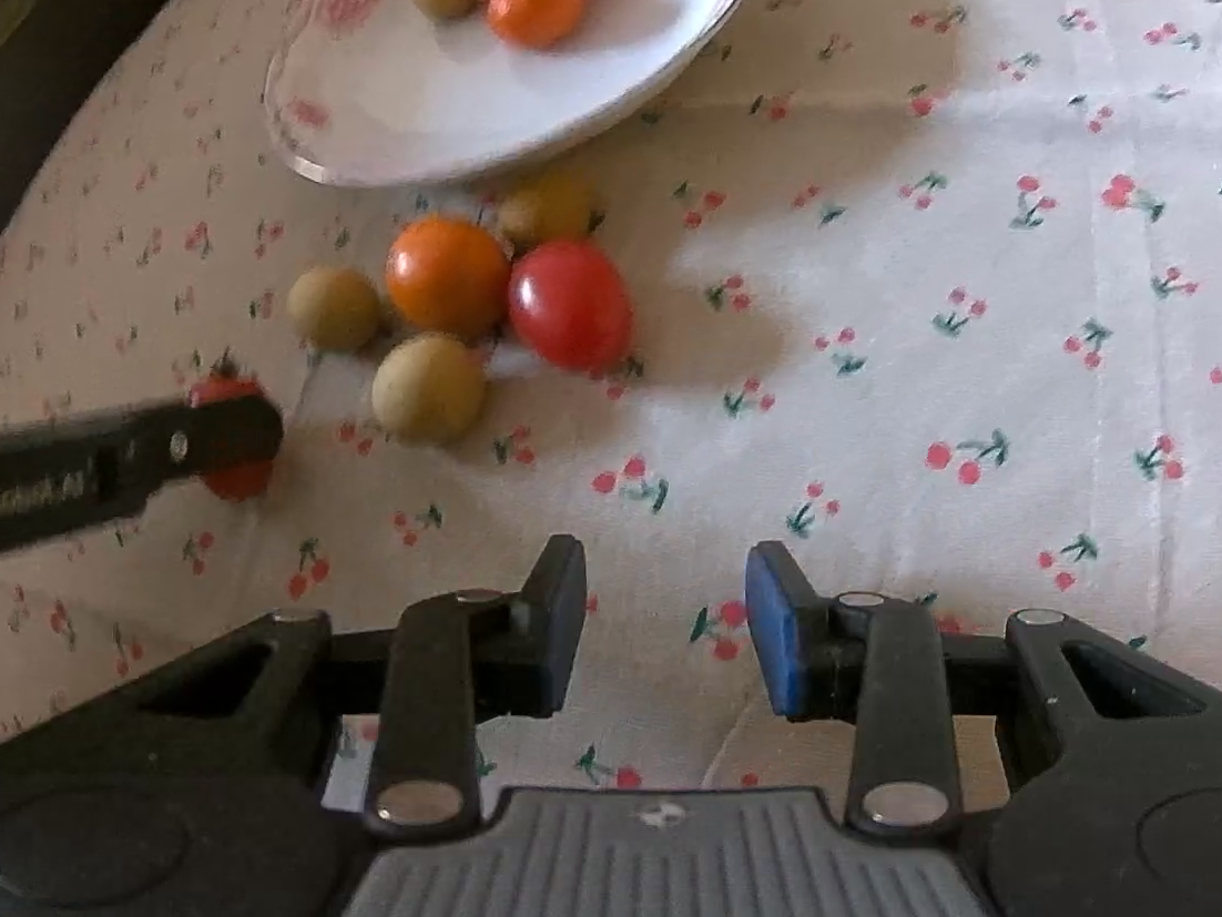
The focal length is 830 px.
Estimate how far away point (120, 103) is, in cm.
35.8
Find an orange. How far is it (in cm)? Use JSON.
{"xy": [532, 9], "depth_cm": 26.1}
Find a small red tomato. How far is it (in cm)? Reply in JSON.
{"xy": [570, 309], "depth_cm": 20.2}
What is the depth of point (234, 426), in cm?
18.6
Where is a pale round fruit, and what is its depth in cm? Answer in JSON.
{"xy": [428, 389], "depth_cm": 20.3}
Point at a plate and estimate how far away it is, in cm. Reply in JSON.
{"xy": [378, 94], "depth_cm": 28.7}
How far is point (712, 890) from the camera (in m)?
0.048
